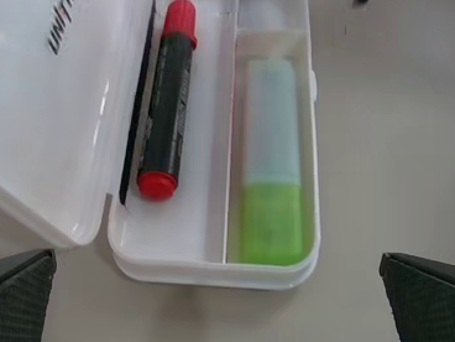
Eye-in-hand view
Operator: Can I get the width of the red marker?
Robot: about 1.7cm
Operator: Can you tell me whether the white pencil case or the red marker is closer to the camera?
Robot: the white pencil case
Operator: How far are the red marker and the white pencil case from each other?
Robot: about 8.9cm
